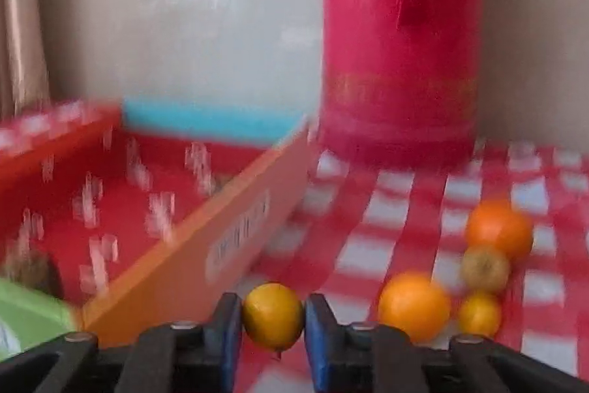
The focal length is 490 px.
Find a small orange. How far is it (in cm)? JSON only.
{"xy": [274, 314], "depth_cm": 12.2}
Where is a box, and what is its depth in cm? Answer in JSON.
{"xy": [181, 262], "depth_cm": 18.8}
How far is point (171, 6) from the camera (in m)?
0.577
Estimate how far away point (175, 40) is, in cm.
59.3
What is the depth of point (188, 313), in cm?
20.1
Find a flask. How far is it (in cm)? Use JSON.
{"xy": [399, 7], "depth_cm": 32.2}
